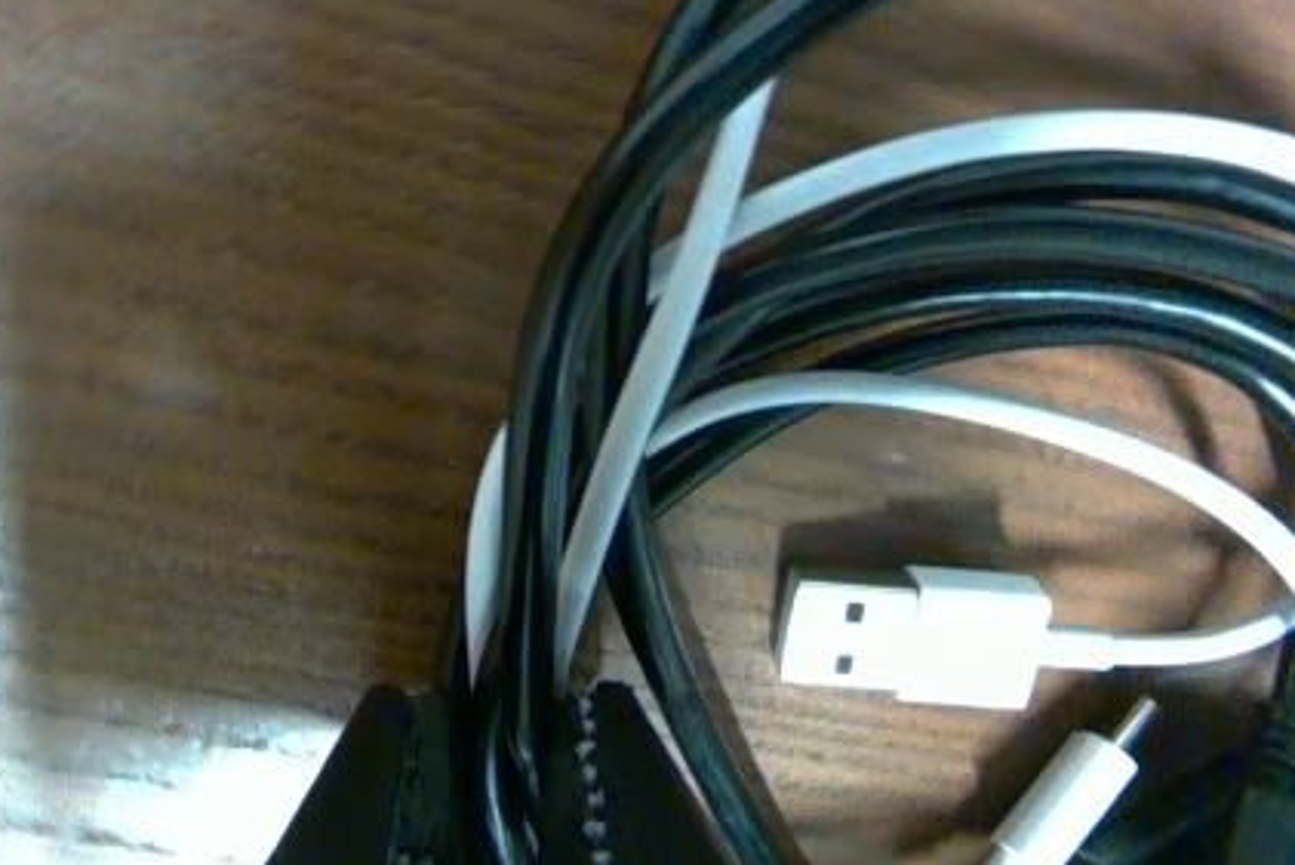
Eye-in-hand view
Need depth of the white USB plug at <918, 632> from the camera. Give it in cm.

Depth: 11 centimeters.

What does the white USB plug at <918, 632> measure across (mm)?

Roughly 15 millimeters.

